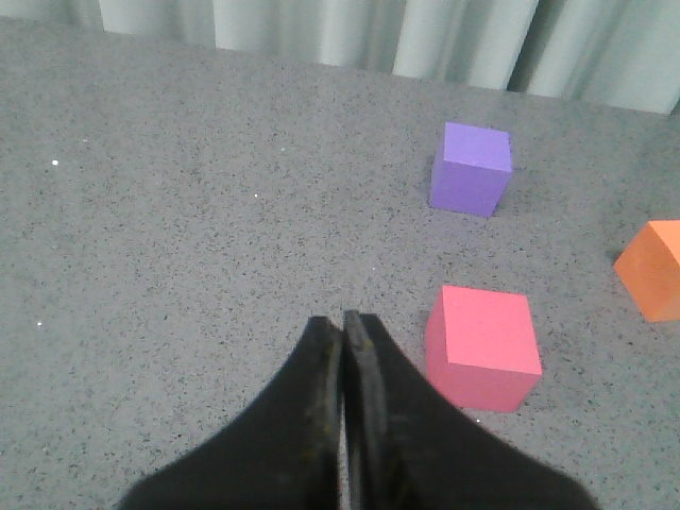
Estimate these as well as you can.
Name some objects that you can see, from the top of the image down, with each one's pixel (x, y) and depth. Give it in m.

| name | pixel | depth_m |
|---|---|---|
| purple cube | [472, 167] | 0.465 |
| orange cube | [648, 268] | 0.434 |
| pink cube | [482, 351] | 0.334 |

